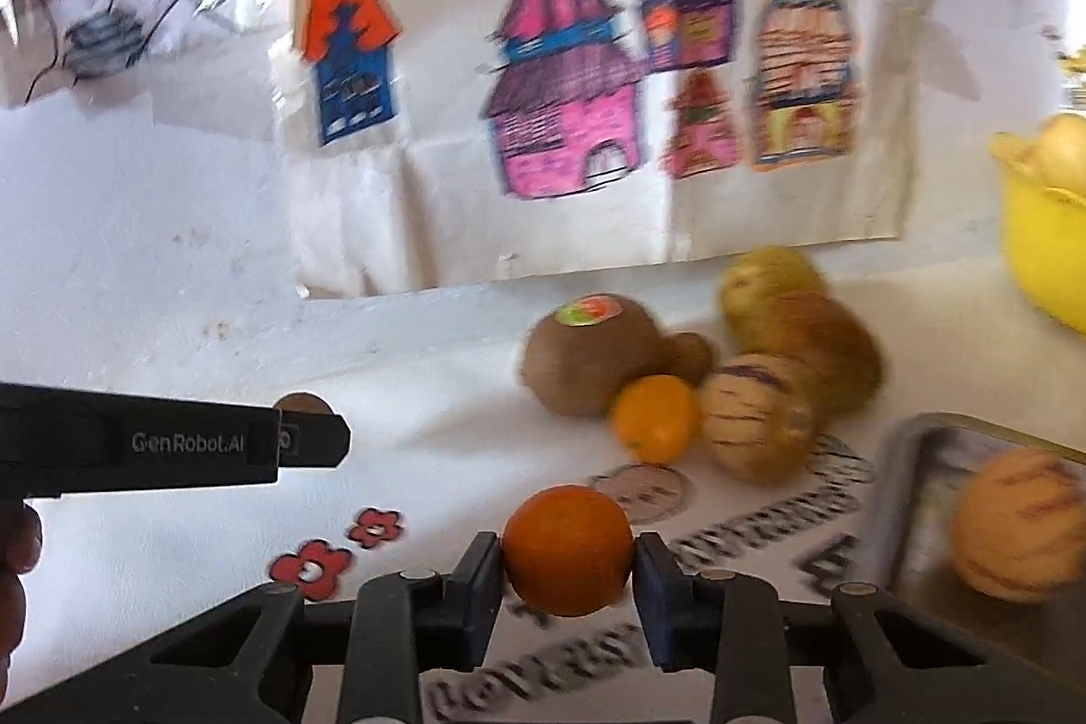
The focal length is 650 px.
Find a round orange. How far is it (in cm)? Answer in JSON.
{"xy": [567, 544], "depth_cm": 13.2}
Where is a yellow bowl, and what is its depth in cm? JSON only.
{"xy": [1073, 245], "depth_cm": 28.2}
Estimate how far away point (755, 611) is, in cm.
8.6
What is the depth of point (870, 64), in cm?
31.6
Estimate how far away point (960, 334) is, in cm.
33.0
